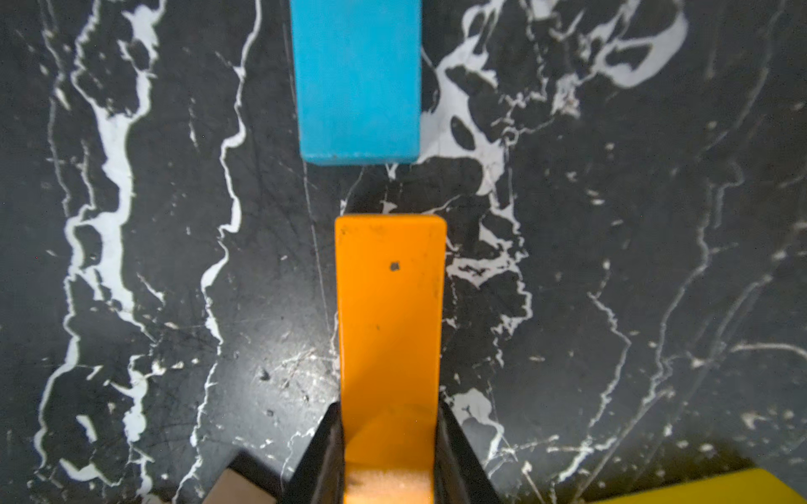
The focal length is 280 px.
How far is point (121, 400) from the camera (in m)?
0.103
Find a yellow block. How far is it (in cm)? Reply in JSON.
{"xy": [391, 249], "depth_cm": 6.7}
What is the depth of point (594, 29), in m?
0.072
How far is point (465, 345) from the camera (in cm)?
9.1
